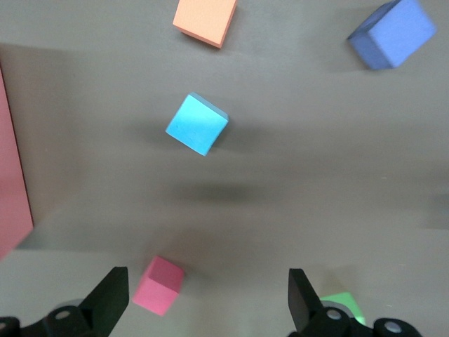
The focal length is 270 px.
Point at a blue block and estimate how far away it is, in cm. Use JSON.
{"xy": [198, 122], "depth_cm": 35.8}
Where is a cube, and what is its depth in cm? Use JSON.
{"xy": [158, 291], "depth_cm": 44.6}
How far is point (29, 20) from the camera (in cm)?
37.1
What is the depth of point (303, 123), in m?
0.420
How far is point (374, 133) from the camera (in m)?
0.426
